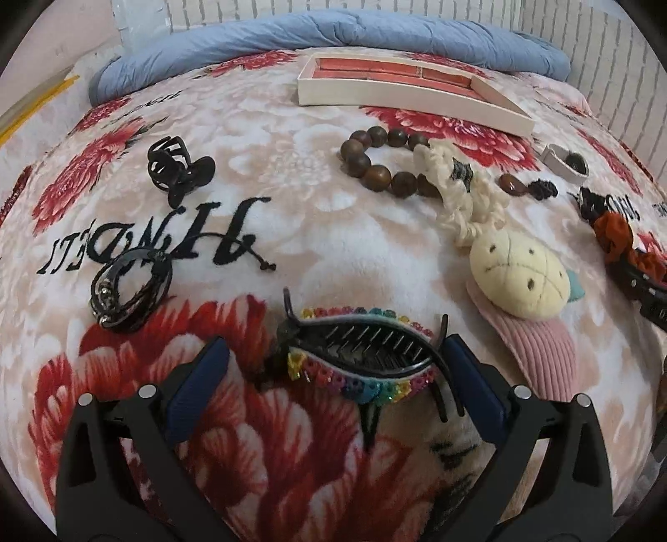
- Could you check which is nearer to the camera, point column 277, row 480 or point column 369, row 73?
Options: point column 277, row 480 | point column 369, row 73
- point column 277, row 480
- Camera-to-point column 418, row 146 range?
Options: 0.275 metres | 0.054 metres | 0.092 metres | 0.159 metres
- 0.159 metres
- From point column 418, row 146, how far is point column 369, row 73?
Options: 0.337 metres | 0.686 metres | 1.395 metres
- 0.337 metres
- What distance is point column 116, row 202 from the camera at?
Options: 0.177 metres | 0.095 metres | 0.051 metres | 0.329 metres
- 0.177 metres
- Which would the camera see as farther away: point column 487, row 333 or point column 525, row 270?
Options: point column 487, row 333 | point column 525, row 270
- point column 487, row 333
- Camera-to-point column 333, row 285 range?
Options: 0.541 metres | 0.266 metres | 0.131 metres
- 0.131 metres
